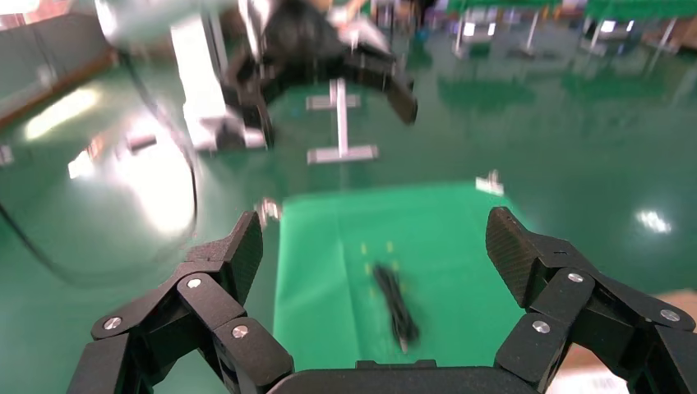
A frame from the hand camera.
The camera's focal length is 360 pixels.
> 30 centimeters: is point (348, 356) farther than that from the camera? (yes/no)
yes
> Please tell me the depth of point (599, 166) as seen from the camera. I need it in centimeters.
171.0 centimeters
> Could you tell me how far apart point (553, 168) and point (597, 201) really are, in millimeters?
259 millimeters
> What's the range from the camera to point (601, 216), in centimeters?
142.1 centimeters
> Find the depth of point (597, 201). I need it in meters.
1.496 meters
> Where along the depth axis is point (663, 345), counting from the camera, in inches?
3.1 inches
